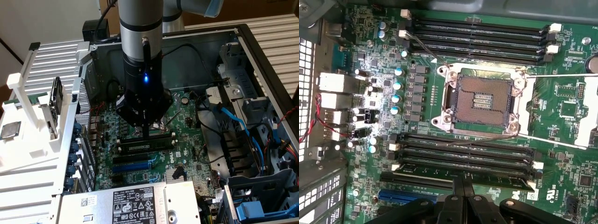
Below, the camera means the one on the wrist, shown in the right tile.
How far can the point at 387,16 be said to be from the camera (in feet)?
0.659

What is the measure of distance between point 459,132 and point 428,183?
65 millimetres

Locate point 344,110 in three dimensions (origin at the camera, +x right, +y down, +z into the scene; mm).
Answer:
(-115, -4, 203)

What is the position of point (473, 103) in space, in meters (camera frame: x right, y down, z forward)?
(0.028, -0.012, 0.200)

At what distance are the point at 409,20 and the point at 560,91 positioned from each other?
0.172 meters

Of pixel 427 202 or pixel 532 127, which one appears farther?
pixel 532 127

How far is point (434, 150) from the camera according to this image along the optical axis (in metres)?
0.201

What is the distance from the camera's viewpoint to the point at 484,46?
19.3 cm

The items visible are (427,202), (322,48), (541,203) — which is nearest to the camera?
(427,202)

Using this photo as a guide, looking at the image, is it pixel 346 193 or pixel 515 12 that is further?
pixel 346 193

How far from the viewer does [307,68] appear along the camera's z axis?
0.167 metres

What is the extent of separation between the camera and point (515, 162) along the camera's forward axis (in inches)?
7.71

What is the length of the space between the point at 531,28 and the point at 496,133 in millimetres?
116

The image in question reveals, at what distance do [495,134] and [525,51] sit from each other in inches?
3.66

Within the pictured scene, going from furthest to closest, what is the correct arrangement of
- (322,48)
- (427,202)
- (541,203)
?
1. (541,203)
2. (322,48)
3. (427,202)

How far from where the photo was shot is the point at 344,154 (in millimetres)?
211

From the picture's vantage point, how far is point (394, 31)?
0.201 m

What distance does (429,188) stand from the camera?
0.676 ft

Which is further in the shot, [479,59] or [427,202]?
[479,59]

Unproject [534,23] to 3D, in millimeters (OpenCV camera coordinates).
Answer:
(90, -94, 190)

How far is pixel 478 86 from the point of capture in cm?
19.7

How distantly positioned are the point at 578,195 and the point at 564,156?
46mm

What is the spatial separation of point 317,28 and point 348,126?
0.335 feet
